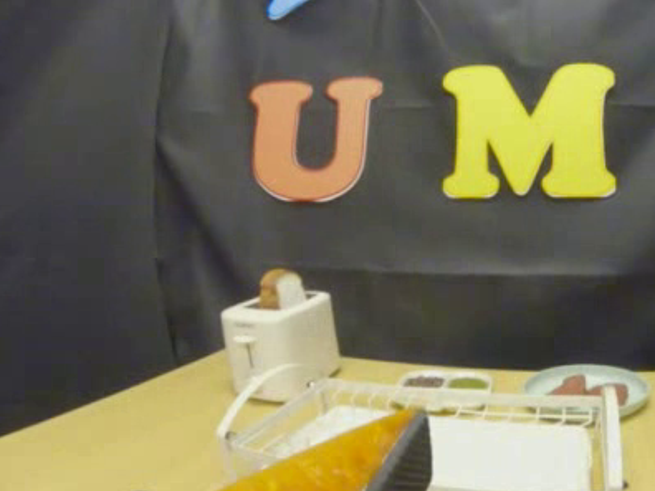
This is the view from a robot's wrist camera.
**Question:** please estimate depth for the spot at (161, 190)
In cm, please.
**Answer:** 128.4

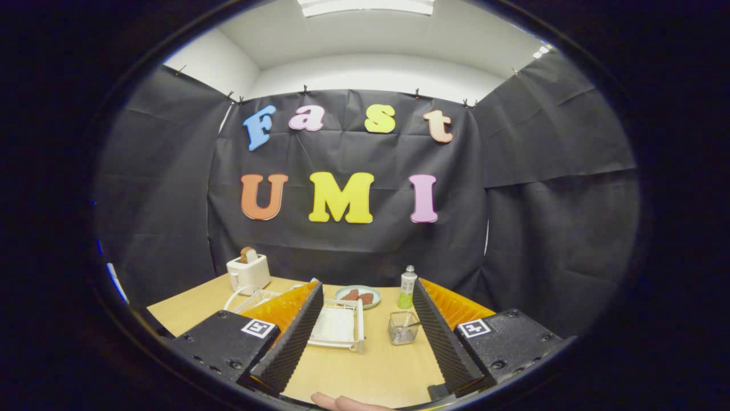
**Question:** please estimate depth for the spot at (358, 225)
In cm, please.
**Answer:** 97.0

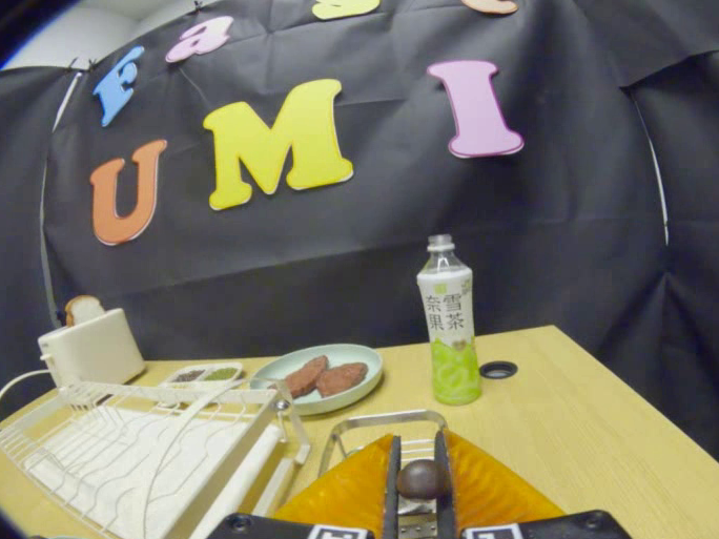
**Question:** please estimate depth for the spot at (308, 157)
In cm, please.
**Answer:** 69.0

